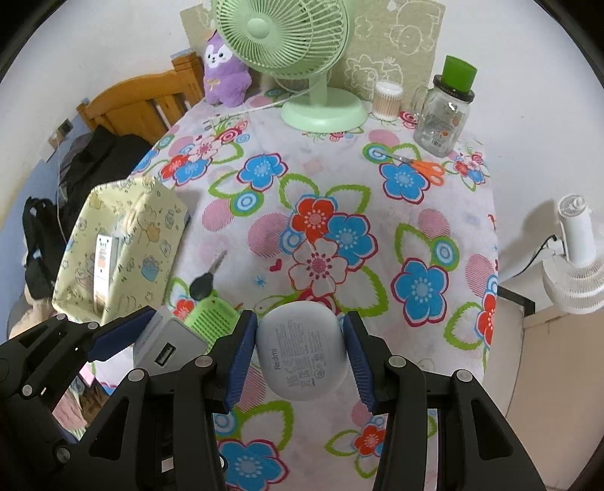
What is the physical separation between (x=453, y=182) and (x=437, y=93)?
0.153 meters

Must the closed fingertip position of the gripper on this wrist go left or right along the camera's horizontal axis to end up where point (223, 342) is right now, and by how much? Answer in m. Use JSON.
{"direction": "left", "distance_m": 0.034}

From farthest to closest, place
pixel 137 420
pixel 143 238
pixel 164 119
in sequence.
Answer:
1. pixel 164 119
2. pixel 143 238
3. pixel 137 420

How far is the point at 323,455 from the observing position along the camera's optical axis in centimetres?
18.6

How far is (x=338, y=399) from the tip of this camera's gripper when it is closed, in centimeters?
14.6

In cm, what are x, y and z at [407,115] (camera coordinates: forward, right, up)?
(39.7, 23.2, 31.1)

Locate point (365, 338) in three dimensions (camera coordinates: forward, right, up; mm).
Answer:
(92, 28, -34)

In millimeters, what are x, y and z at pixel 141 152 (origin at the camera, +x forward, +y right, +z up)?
(739, -670, 447)

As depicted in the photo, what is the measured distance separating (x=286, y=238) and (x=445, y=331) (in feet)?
0.756

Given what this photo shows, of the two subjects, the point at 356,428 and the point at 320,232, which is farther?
the point at 320,232

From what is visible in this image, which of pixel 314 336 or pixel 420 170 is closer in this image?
pixel 314 336

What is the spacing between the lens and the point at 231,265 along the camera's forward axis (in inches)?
11.19

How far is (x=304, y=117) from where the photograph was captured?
373 millimetres

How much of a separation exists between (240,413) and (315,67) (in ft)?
1.485

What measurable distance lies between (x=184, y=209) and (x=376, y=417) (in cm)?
36.1

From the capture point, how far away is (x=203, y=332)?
0.245 meters

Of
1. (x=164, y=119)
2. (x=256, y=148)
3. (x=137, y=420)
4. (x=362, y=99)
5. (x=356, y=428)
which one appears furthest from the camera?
(x=164, y=119)

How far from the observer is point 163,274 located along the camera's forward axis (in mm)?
265

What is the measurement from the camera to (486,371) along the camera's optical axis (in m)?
0.208

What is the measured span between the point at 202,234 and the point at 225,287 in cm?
9.1

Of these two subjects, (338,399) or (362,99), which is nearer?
(338,399)

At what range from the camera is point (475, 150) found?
1.146 feet

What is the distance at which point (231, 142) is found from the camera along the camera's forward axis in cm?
38.6

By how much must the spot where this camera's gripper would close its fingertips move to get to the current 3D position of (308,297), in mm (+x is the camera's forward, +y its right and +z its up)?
(132, 8, -7)

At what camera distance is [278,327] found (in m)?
0.110

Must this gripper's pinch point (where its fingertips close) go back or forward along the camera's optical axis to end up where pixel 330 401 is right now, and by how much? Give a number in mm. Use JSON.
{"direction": "forward", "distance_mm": 84}

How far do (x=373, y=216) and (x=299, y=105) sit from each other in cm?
27.7
